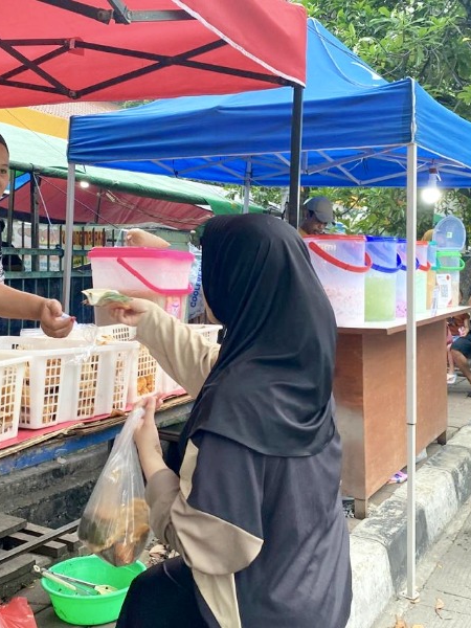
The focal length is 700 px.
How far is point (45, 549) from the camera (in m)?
3.572
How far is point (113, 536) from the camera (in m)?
2.170
